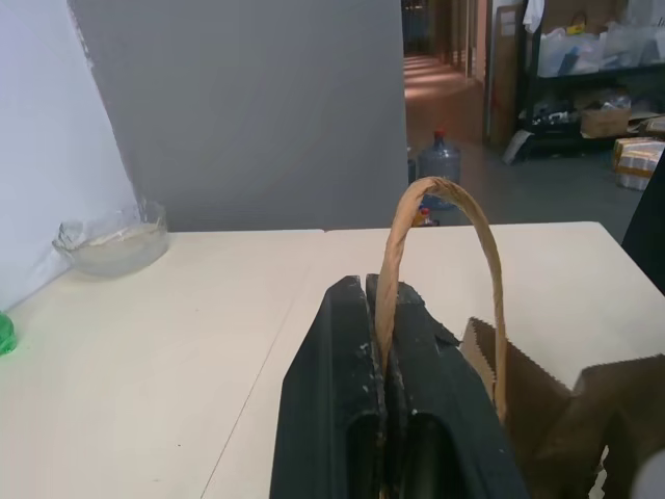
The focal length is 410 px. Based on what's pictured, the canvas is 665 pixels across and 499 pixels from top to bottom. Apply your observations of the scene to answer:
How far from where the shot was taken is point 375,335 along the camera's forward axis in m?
0.069

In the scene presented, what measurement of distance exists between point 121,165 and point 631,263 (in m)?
0.797

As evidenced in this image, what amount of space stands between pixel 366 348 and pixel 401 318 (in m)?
0.010

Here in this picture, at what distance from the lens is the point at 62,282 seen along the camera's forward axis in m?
0.619

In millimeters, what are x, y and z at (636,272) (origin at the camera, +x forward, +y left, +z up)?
(443, -330, -22)

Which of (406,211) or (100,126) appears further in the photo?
(100,126)

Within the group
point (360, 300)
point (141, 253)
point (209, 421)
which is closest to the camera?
point (360, 300)

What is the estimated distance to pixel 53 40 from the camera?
0.623 meters

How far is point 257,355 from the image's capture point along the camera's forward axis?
40.9 cm

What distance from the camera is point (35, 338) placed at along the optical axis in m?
0.501

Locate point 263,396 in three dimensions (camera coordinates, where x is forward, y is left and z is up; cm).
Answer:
(35.8, 6.0, -12.6)

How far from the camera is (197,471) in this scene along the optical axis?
303 millimetres

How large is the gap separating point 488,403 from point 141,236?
624mm

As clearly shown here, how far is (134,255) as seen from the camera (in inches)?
23.78

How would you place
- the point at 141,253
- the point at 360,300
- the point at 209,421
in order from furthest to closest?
the point at 141,253, the point at 209,421, the point at 360,300

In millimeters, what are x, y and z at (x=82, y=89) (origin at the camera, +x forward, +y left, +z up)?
(672, 411, 268)

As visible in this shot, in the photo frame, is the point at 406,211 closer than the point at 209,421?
Yes

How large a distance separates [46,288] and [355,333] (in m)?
0.691

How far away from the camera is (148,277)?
0.593 meters

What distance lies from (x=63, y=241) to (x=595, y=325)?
695 millimetres

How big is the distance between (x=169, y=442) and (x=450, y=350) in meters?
0.332

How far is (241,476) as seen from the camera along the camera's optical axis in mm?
294
